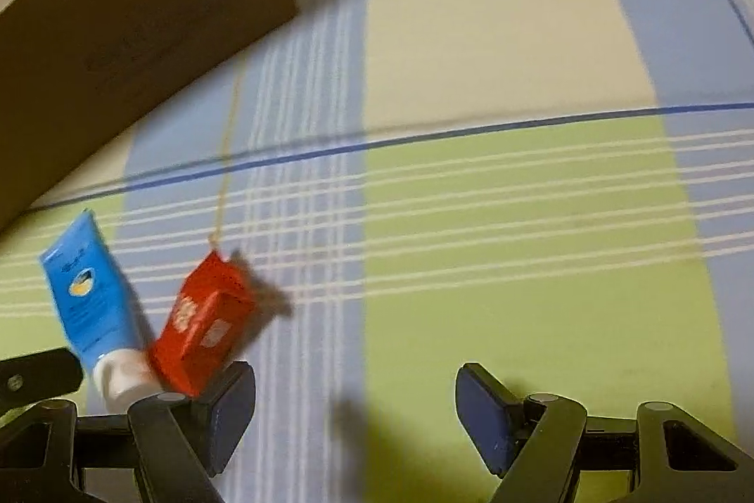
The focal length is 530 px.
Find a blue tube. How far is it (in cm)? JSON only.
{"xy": [88, 289], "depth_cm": 25.5}
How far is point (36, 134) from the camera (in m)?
0.26
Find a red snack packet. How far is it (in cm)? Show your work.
Pixel: (214, 305)
Edge pixels: (172, 308), (236, 340)
Size in pixels = √((236 − 172)² + (340 − 308)²) = 72 px
True size ≈ 3.0 cm
Depth = focal length × true size ÷ size in pixels = 530 × 3.0 ÷ 72 = 22.1 cm
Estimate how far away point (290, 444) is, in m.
0.20
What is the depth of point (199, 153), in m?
0.28
